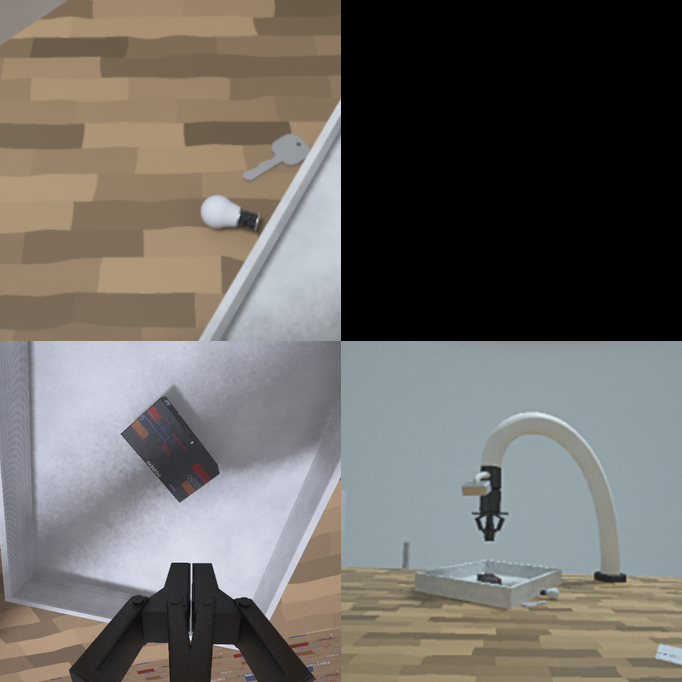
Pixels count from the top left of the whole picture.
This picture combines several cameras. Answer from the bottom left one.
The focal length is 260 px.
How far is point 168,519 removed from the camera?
240mm

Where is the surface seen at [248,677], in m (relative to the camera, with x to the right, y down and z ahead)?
(0.493, 1.040, 1.633)

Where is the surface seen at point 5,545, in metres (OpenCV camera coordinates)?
(-0.136, 0.028, 0.226)

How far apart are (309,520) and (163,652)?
23.5cm

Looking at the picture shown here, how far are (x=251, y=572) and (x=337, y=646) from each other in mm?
1637

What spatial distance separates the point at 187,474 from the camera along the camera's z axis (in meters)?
0.194

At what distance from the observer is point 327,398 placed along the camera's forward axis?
185 millimetres

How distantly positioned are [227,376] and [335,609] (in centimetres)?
25.2

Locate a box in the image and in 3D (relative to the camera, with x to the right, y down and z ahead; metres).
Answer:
(171, 450), at (0.001, -0.044, 0.188)

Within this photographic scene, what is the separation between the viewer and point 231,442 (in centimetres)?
20.6

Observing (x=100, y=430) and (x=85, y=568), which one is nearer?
(x=100, y=430)

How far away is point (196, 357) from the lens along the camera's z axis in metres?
0.185

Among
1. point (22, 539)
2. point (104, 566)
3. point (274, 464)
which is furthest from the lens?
point (104, 566)

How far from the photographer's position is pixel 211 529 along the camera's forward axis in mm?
240

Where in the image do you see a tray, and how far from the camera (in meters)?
[115,508], 0.242 meters

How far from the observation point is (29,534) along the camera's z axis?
0.259 metres

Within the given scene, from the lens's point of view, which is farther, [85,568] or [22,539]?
[85,568]

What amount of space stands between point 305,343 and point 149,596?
0.840 ft

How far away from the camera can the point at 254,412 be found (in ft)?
0.639
